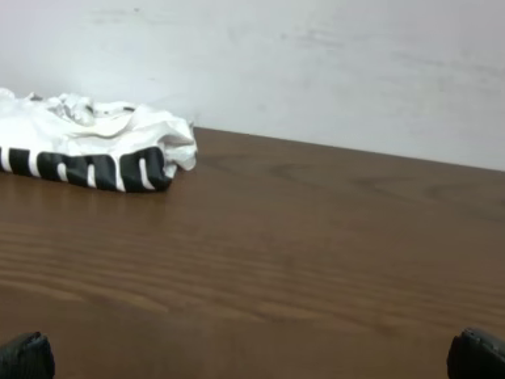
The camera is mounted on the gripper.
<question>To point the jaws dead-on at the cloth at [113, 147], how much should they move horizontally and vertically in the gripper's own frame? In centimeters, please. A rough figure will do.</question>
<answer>left 15 cm, down 7 cm</answer>
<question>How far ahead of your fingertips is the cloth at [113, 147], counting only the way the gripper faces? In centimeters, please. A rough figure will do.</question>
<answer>36 cm</answer>
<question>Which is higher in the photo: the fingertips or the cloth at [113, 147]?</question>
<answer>the cloth at [113, 147]</answer>
